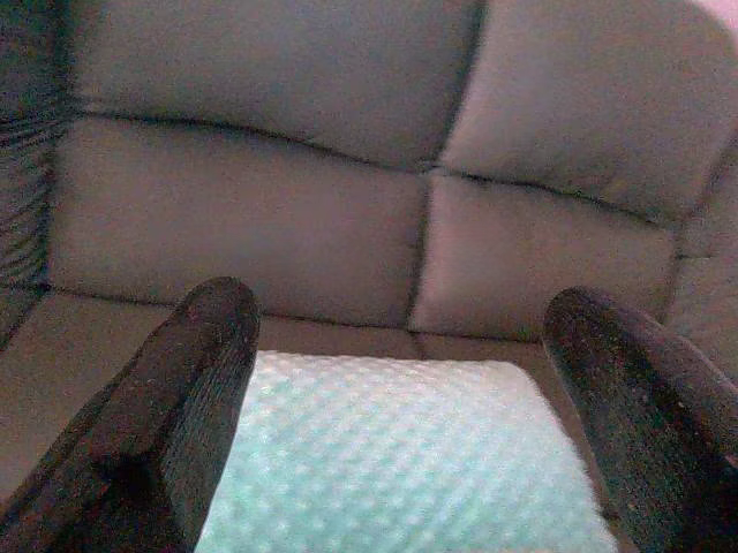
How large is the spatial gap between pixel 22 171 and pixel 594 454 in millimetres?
732

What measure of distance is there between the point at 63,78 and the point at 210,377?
2.291ft

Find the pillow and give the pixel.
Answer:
[392, 461]

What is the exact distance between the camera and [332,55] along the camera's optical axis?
0.604 m

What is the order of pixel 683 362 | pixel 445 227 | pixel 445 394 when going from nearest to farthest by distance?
pixel 683 362, pixel 445 394, pixel 445 227

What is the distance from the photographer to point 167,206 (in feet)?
2.067

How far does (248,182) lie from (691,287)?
869 millimetres

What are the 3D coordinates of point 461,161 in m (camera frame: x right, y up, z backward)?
(0.142, 0.184, -0.744)

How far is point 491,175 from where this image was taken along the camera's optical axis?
0.769m

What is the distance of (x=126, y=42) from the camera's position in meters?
0.568

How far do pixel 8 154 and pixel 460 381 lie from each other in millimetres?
628

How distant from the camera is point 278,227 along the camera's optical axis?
26.15 inches

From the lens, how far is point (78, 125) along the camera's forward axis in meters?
0.617

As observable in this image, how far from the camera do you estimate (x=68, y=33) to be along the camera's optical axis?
570 millimetres

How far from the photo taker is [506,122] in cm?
70.6

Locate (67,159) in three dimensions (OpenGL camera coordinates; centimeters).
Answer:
(-40.8, 15.7, -61.7)

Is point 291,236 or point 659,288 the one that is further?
point 659,288

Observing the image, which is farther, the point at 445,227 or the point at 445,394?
the point at 445,227
